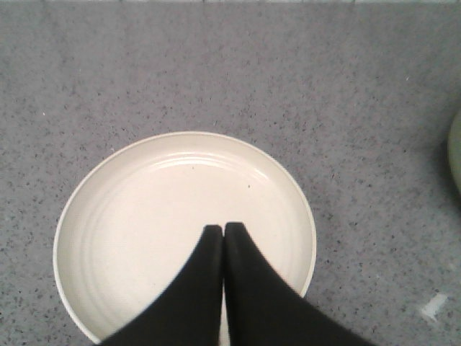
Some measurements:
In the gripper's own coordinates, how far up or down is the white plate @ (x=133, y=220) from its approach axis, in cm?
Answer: The gripper should go 9 centimetres down.
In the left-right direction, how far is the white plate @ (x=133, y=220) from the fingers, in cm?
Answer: Best guess: 7 centimetres left.
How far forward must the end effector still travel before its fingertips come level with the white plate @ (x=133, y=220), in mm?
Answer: Still 167 millimetres.
